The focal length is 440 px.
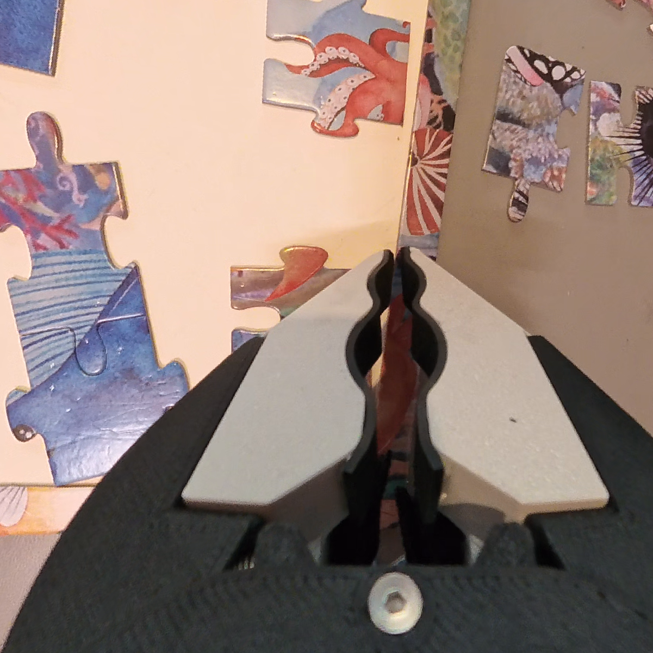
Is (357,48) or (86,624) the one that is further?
(357,48)

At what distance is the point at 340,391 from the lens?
3.27 inches

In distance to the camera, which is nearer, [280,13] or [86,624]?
[86,624]

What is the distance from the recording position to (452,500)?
0.229 ft

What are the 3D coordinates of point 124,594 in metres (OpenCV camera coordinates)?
(-0.024, 0.032, 0.060)

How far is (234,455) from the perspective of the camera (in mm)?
75

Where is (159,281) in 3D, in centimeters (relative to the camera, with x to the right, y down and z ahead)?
(-5.1, -1.5, 14.7)

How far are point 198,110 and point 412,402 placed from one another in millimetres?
120

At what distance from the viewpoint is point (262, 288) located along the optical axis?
149mm

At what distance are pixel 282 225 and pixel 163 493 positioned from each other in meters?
0.096

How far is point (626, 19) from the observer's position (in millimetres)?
146

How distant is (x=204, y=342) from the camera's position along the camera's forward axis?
15.0 cm

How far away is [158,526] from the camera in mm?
67

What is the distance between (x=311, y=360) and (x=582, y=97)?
5.90 inches

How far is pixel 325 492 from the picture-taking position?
0.230ft

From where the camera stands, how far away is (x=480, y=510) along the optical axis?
66 millimetres

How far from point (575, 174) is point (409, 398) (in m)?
0.108

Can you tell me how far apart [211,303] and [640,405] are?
0.572 feet

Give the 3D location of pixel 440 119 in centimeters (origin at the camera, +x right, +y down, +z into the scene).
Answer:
(4.0, -7.3, 14.6)
